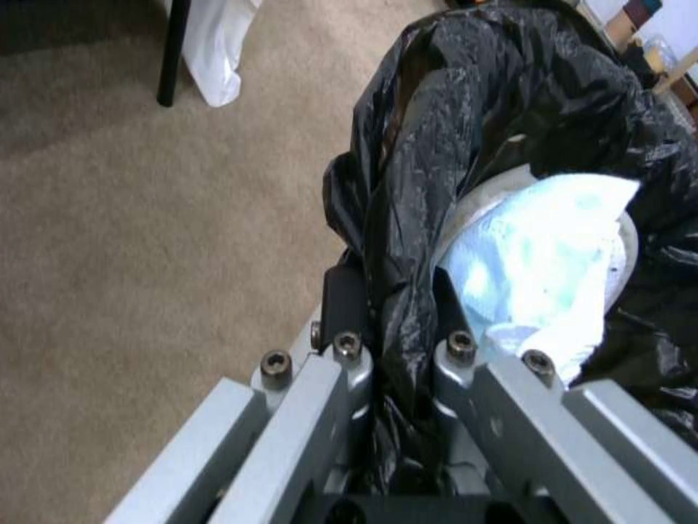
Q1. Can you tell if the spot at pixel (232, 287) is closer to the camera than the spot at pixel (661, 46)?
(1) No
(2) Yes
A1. (2) Yes

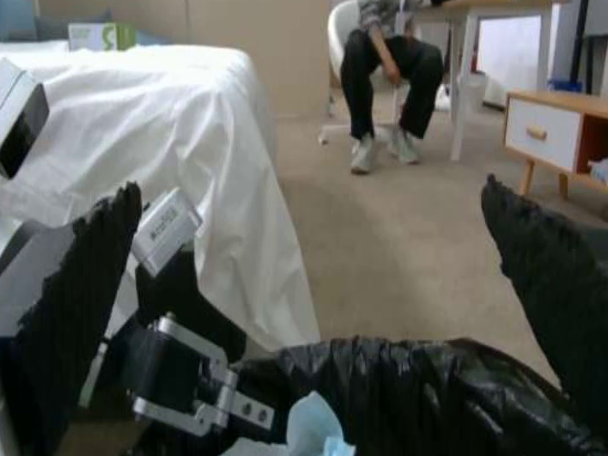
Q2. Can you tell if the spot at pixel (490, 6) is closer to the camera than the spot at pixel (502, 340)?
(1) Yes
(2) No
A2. (2) No

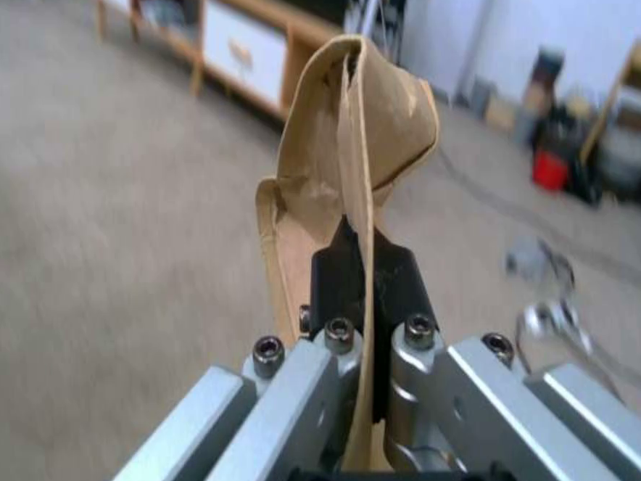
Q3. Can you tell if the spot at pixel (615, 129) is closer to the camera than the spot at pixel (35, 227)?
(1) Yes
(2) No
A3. (2) No

